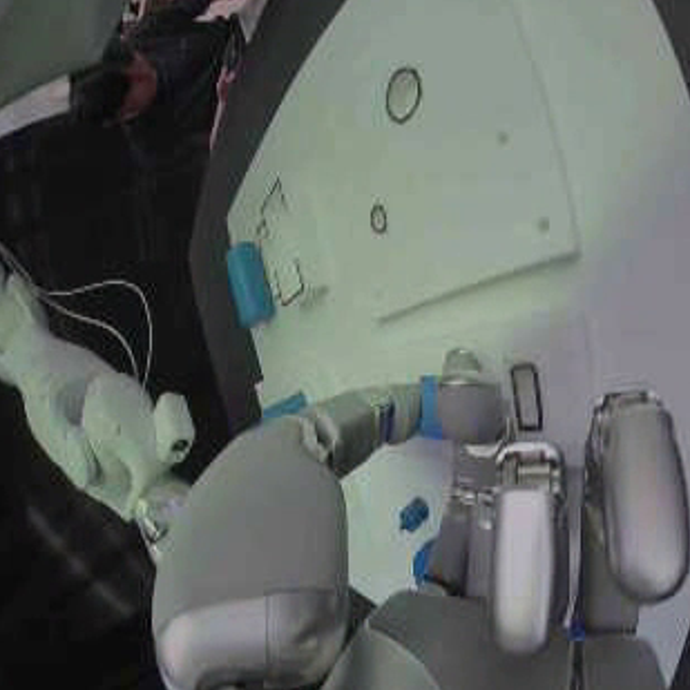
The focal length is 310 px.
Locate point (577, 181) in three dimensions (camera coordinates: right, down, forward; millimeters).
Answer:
(78, -51, 83)

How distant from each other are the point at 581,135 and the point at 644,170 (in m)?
0.024

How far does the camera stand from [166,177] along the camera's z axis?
1.099m

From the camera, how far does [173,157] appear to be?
1.100m

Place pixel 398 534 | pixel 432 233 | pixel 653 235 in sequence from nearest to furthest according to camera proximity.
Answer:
pixel 653 235, pixel 432 233, pixel 398 534

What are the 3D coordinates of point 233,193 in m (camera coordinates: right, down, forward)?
(-0.135, -0.146, 0.345)

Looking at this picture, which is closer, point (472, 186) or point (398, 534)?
point (472, 186)

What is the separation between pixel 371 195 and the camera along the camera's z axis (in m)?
0.158

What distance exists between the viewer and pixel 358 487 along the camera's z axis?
0.241m

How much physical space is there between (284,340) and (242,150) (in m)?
0.174

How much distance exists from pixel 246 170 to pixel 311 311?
0.163 m

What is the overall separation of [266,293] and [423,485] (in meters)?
0.193

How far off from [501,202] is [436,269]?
3.9 cm

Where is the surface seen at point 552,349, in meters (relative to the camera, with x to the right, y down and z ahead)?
(0.079, -0.001, 0.098)

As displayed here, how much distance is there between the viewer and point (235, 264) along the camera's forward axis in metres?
0.278

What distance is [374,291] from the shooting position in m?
0.170

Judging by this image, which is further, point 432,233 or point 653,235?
point 432,233

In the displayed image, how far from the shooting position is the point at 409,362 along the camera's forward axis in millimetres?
164

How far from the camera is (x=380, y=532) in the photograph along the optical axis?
0.230 m

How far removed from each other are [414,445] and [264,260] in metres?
0.192

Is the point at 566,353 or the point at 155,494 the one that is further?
the point at 155,494

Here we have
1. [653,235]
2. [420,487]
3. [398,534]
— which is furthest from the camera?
[398,534]

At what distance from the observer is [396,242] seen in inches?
5.89
